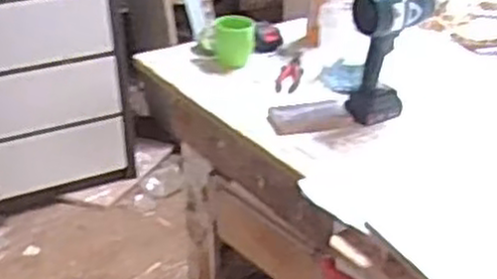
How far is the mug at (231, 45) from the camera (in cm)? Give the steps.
Edge pixels: (200, 42), (255, 42)
Real size: about 12.3 cm
Apparent size = 255 - 200 = 55 px
Focal length: about 750 px
Depth = focal length * real size / apparent size = 750 * 12.3 / 55 = 167.7 cm
